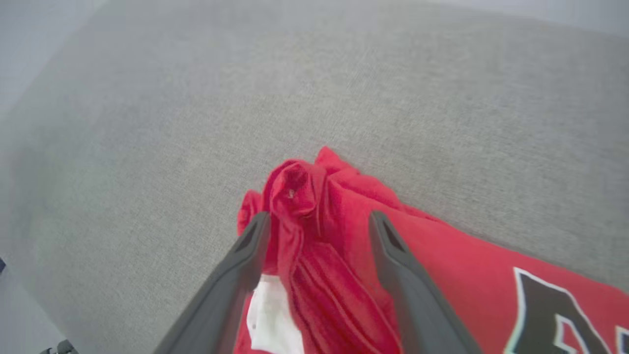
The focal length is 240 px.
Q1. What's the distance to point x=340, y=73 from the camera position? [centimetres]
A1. Close to 24.4 cm.

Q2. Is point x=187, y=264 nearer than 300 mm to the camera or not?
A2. yes

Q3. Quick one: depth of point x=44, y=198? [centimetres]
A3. About 28.4 cm.

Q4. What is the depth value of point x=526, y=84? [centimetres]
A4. Approximately 20.4 cm.

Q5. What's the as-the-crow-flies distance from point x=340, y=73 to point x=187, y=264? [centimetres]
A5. Just about 22.6 cm.

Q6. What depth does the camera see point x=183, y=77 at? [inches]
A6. It's about 11.4 in away.

